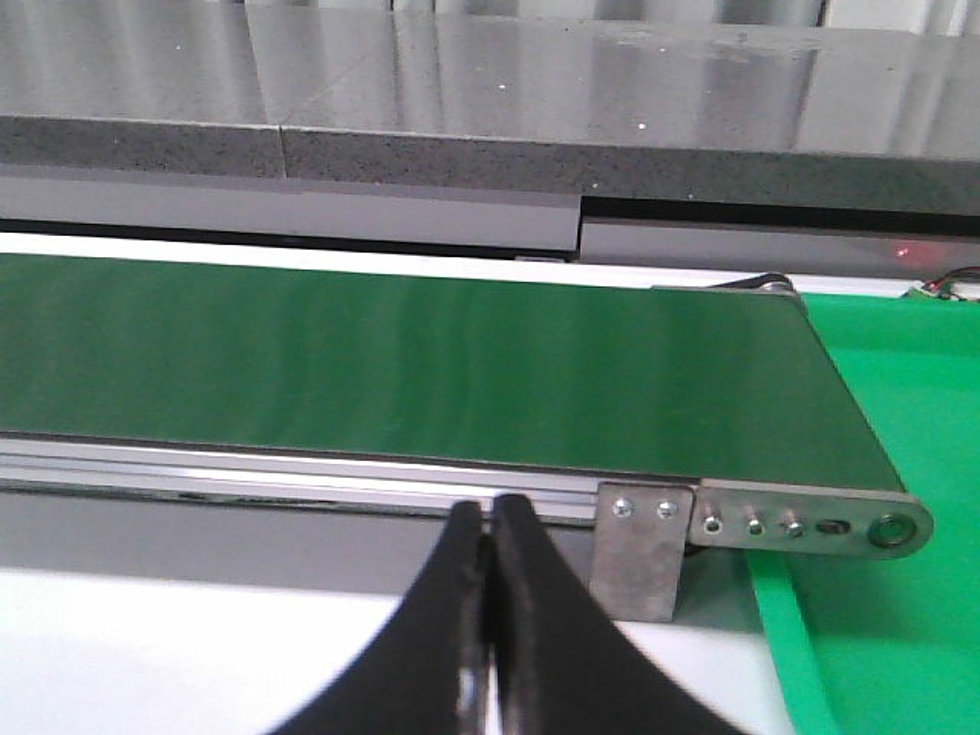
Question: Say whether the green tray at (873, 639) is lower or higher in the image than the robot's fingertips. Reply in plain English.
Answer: The green tray at (873, 639) is lower in the image.

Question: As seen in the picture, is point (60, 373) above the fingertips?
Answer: Yes.

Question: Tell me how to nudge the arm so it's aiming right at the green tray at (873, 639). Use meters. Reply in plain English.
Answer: Aiming the tool tip at the green tray at (873, 639) without moving forward requires 0.146 m to the right and 0.137 m down.

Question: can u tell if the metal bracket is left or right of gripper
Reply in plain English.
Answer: The side of the gripper that the metal bracket is on is the right.

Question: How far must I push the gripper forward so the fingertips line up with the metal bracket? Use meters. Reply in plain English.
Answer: The along-axis distance from the fingertips to the metal bracket works out to 0.138 m.

